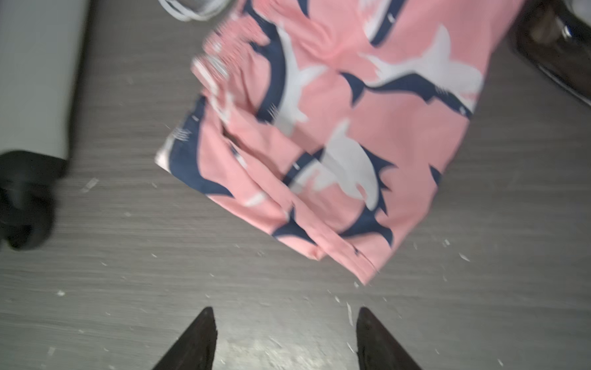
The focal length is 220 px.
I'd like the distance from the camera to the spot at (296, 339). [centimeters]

~20.5 cm

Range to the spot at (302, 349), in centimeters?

~20.3 cm

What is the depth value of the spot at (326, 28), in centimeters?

~21.1 cm

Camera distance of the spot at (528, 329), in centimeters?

~18.5 cm

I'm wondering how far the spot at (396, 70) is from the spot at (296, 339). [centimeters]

~24.6 cm

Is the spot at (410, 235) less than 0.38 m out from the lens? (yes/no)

yes

